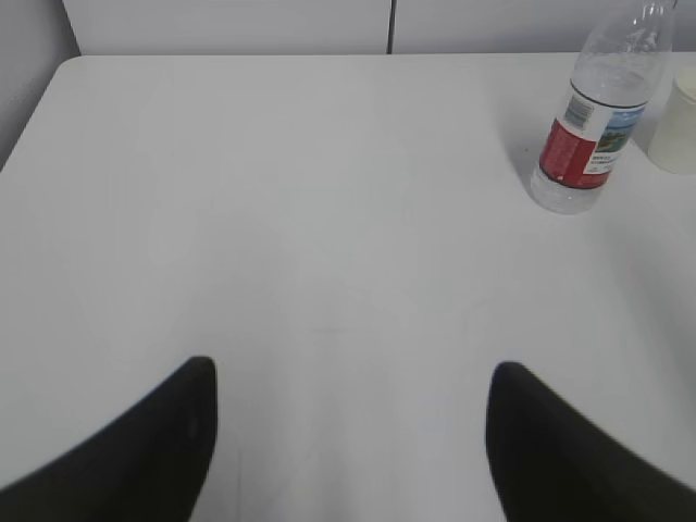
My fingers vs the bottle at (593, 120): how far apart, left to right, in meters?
From here, 0.188 meters right.

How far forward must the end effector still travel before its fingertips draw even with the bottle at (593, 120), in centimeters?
Around 33.0 centimeters forward.

